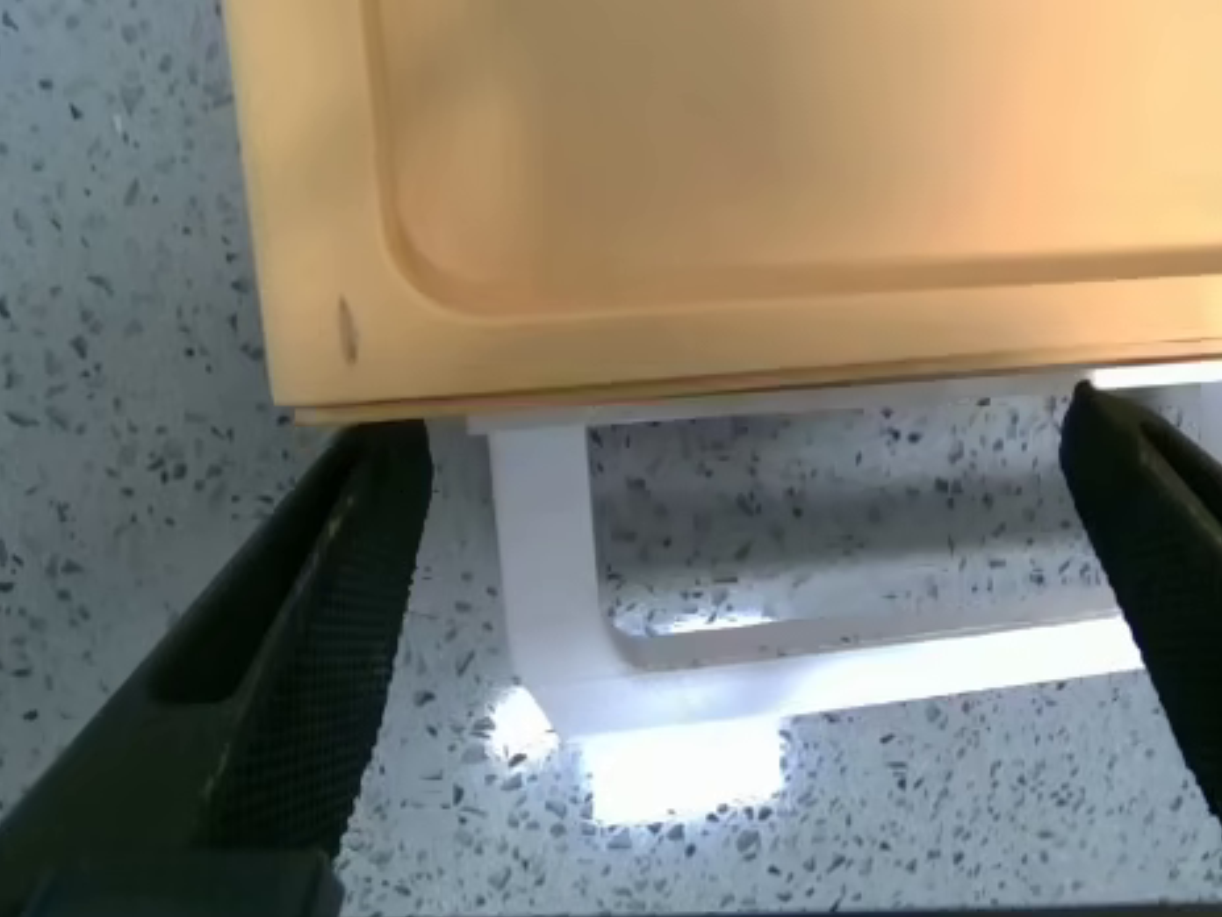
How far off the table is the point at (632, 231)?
75 mm
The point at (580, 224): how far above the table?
75 mm
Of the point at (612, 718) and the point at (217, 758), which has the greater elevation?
the point at (217, 758)
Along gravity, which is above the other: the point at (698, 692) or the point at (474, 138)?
the point at (474, 138)
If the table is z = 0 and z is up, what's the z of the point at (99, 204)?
0 mm
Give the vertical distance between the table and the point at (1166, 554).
90 mm
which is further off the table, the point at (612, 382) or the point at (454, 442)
the point at (612, 382)
